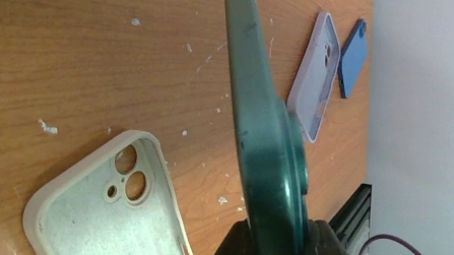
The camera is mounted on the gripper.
> Which way across the photo must the cream phone case at (115, 236) be dragged so that it reaches the teal phone at (262, 129)? Answer right or left.
right
> With the teal phone at (262, 129) as the fixed target, is the cream phone case at (115, 236) moved down or up in the image?
up
> Is the teal phone at (262, 129) at a larger or smaller distance from the camera than the cream phone case at (115, 236)? Say farther or closer.
closer
